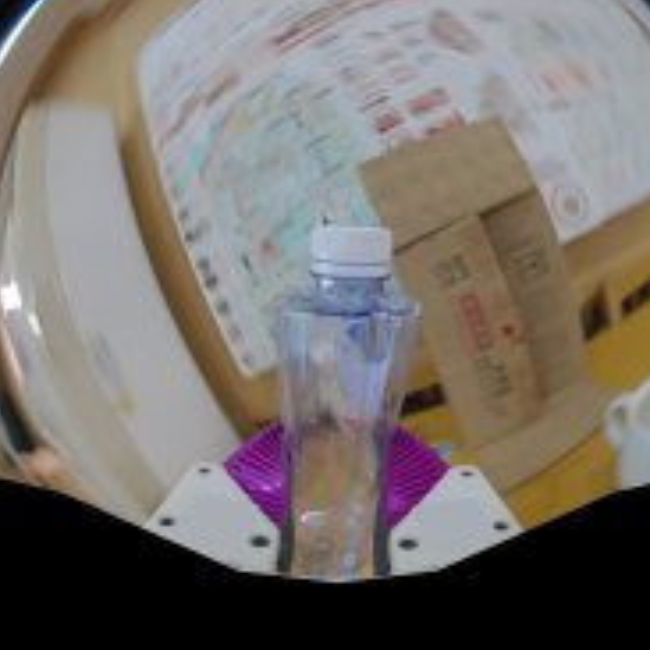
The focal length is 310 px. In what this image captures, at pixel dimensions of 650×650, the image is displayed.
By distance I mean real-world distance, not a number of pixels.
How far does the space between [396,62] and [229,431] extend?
90.6cm

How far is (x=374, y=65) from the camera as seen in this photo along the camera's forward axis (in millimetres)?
437

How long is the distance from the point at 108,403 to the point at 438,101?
0.83 metres

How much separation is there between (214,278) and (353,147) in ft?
1.37

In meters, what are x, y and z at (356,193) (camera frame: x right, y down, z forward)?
(0.057, -0.240, 0.532)

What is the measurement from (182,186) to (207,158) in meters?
0.10

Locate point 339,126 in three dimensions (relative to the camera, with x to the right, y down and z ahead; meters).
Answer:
(0.024, -0.374, 0.502)

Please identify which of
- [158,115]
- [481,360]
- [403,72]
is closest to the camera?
[481,360]

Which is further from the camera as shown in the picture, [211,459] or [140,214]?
[140,214]

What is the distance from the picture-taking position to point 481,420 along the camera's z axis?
36.2 centimetres

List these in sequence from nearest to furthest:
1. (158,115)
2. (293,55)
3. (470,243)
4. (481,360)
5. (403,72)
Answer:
(470,243) < (481,360) < (403,72) < (293,55) < (158,115)

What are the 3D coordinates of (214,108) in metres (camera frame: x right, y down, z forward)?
(-0.269, -0.503, 0.567)

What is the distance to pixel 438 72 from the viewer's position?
1.324 feet

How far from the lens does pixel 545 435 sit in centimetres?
31.1

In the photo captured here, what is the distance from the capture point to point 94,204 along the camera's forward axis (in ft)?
1.77

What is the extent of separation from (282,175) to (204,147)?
0.23 metres

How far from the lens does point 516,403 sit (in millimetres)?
340

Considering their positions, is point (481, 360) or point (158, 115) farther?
point (158, 115)

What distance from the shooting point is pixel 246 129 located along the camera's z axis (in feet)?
1.83

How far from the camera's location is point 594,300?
0.44 m

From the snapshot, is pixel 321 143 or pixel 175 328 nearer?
pixel 321 143

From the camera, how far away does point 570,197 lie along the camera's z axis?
0.39 m

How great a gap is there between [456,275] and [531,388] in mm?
183
